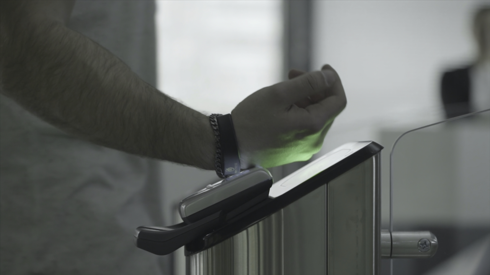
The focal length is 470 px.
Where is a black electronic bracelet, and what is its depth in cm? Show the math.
Pixel: (225, 145)
Edges: (221, 114), (229, 175)
Size in the image = sqrt((229 - 221)**2 + (175 - 114)**2) = 62 px
Real size ~ 6.3 cm
Distance = focal length * real size / size in the image = 470 * 6.3 / 62 = 47.8 cm
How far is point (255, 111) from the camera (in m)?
0.465
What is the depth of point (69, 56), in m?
0.461
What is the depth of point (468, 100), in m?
0.522
